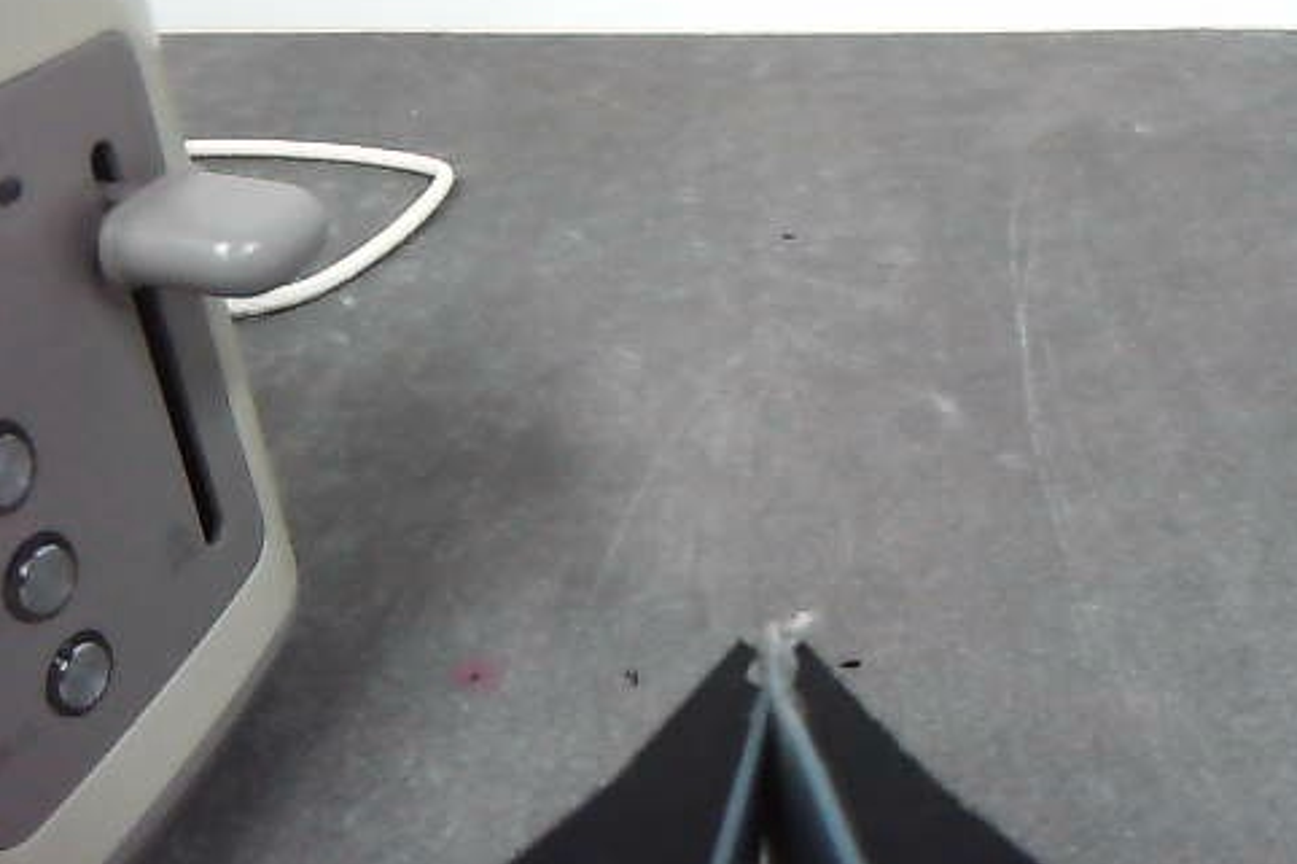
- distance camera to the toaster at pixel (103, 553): 20.2 centimeters
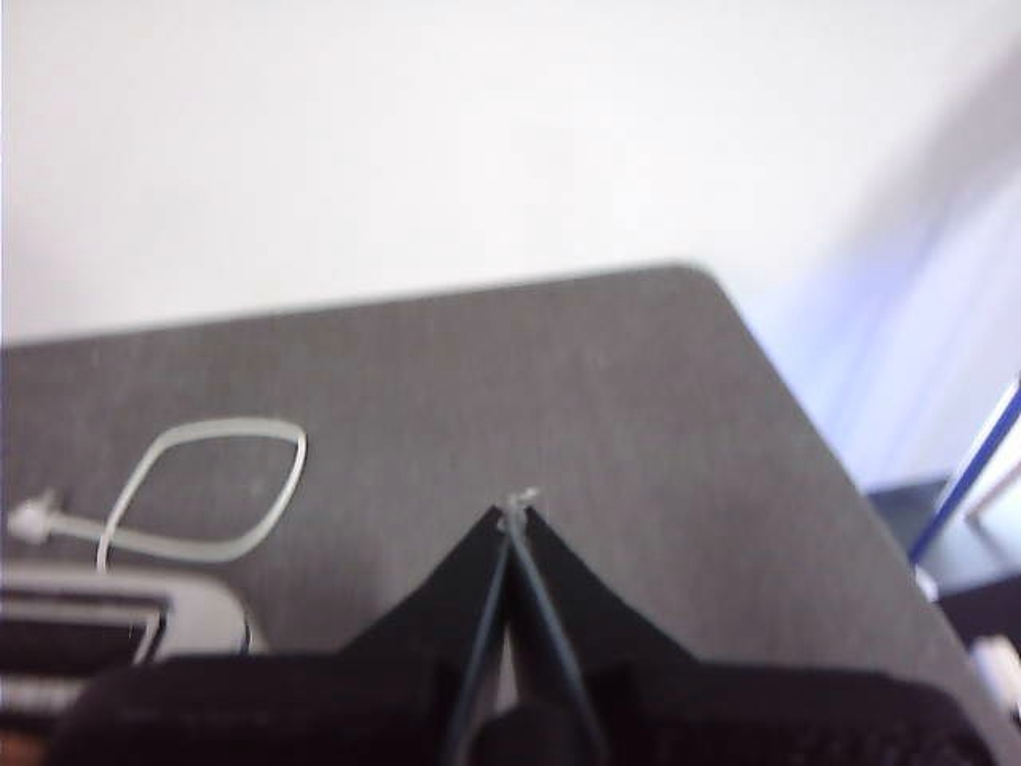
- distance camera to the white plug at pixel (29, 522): 64.3 centimeters
